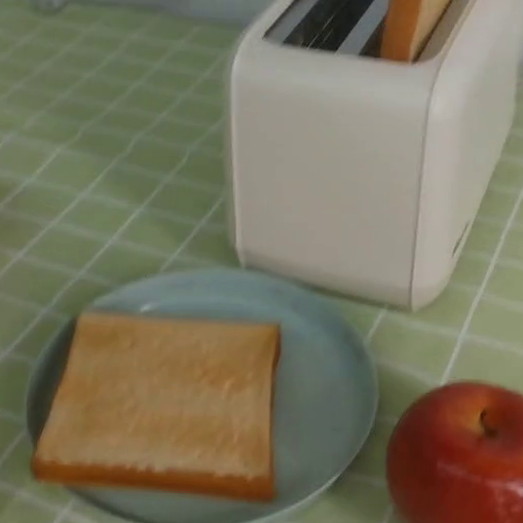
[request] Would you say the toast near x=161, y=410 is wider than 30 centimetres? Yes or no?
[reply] no
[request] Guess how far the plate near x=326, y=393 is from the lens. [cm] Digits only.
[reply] 50.4
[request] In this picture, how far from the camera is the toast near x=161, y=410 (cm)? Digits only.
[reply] 46.4
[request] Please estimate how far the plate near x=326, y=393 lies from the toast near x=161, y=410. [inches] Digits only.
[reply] 3.7
